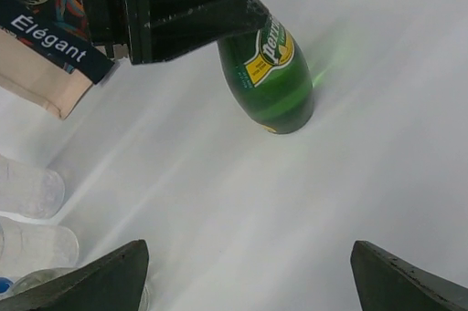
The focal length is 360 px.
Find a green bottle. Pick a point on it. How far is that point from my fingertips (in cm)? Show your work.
Where the fingertips would meet: pixel (248, 246), depth ≈ 14.9 cm
Green bottle: pixel (271, 77), depth ≈ 26.7 cm
Forward = object depth − fingertip depth = 26.7 − 14.9 = 11.8 cm
Right of the fingertips ≈ 1.6 cm
Down from the fingertips ≈ -11.4 cm
Straight-line distance = √(forward² + right² + down²) = √(11.8² + 1.6² + (-11.4)²) = 16.5 cm
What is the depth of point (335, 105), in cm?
35.2
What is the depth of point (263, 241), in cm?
34.9
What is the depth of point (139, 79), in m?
0.442
